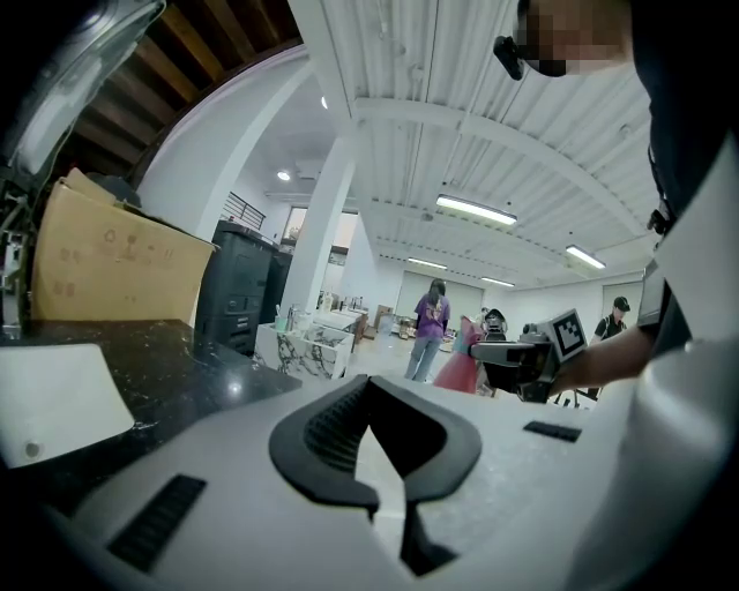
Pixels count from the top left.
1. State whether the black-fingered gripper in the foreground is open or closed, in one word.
Closed
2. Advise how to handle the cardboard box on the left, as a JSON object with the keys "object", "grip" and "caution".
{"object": "cardboard box", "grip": "support it from both sides or underneath rather than pinching a flap", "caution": "avoid squeezing hard, as cardboard can crush, and keep it level in case it has contents"}
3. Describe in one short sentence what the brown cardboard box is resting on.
The cardboard box is on a shiny black surface.
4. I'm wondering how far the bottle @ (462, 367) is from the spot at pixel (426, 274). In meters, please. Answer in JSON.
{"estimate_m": 4.60}
